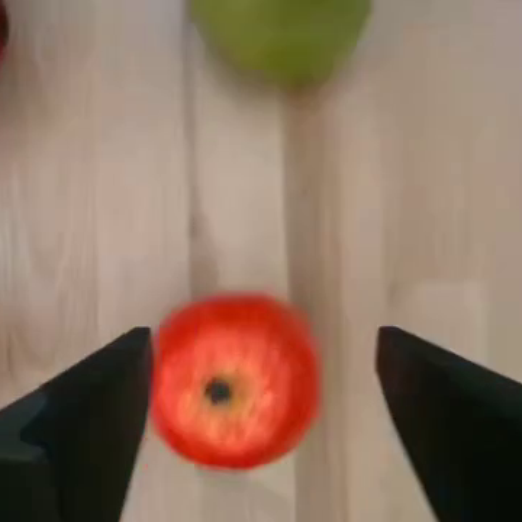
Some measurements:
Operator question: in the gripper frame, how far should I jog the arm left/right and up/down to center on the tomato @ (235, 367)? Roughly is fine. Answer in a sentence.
It's 1 centimetre to the left and 4 centimetres down in the gripper's frame.
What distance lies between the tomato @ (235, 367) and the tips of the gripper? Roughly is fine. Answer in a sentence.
From the fingertips, the distance to the tomato @ (235, 367) comes to 6 centimetres.
